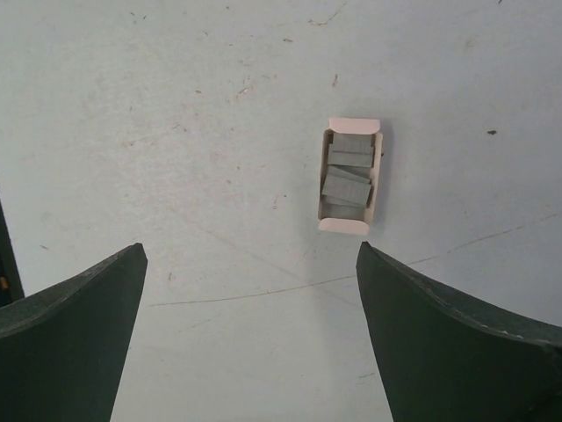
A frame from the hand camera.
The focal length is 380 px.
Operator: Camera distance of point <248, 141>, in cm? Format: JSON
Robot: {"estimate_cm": 23.7}
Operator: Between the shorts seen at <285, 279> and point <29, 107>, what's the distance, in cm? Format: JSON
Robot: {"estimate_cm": null}
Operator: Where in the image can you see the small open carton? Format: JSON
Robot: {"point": [354, 127]}
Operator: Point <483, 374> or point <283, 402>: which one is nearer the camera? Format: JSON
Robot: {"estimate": "point <483, 374>"}
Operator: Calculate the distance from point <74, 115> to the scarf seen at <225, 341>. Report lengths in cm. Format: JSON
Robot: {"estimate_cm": null}
